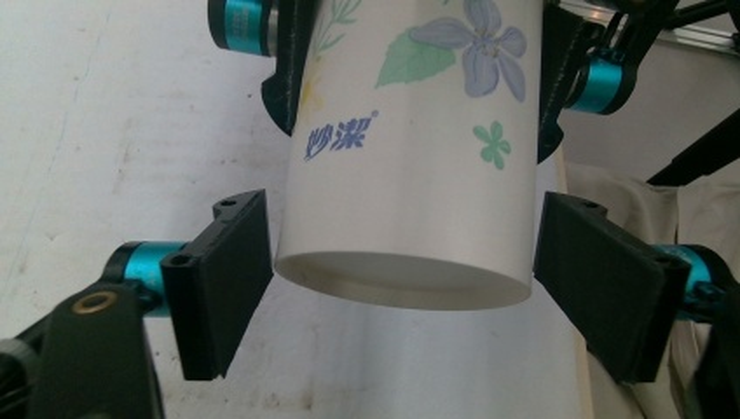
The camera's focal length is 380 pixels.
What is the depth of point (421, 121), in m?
0.067
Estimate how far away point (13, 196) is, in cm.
20.4
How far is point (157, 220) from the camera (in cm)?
20.7
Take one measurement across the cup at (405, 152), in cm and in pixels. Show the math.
Physical size ≈ 5.1 cm
Endpoints: (292, 148), (536, 157)
Size in the image = sqrt((536 - 292)^2 + (157 - 148)^2) = 244 px
